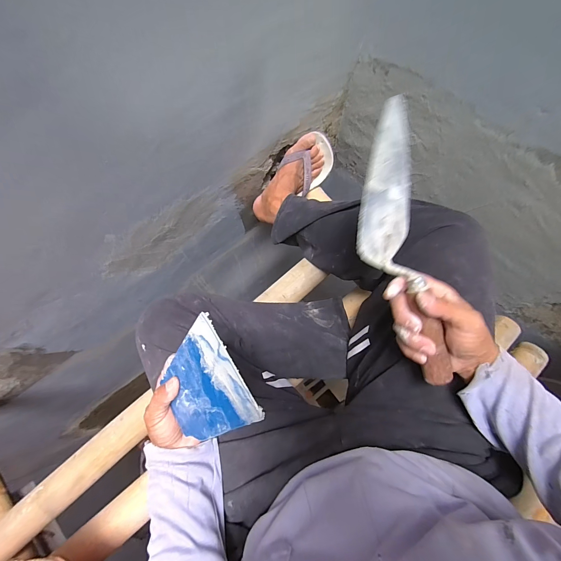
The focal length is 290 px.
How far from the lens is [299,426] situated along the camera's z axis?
408 mm

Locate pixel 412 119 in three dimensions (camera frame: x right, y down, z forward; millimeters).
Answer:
(266, -325, 588)

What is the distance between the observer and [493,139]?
50.6 cm

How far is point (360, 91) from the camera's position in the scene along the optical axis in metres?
0.62

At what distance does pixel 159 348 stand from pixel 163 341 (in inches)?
0.42

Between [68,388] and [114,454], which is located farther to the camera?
[68,388]

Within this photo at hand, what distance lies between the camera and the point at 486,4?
0.42 m

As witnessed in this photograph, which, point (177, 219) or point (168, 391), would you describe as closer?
point (168, 391)

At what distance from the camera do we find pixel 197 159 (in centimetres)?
51.7

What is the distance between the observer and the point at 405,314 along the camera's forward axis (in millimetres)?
328

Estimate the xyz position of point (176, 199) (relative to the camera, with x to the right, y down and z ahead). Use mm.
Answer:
(-197, -152, 552)

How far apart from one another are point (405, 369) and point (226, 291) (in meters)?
0.86

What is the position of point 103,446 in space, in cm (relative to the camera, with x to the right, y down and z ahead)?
(-29.8, 27.9, 49.3)

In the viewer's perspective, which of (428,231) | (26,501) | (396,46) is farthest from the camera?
(396,46)

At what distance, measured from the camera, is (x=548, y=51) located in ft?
1.27

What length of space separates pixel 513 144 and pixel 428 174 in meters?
0.18

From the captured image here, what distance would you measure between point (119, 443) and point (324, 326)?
0.41 meters

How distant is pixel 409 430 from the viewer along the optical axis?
0.37 m

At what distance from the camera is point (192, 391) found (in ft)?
1.03

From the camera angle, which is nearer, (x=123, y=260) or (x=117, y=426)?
(x=117, y=426)

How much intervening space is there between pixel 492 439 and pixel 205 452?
357 mm

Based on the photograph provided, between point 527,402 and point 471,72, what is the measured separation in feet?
1.62

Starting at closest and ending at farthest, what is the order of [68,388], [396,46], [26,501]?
1. [26,501]
2. [396,46]
3. [68,388]
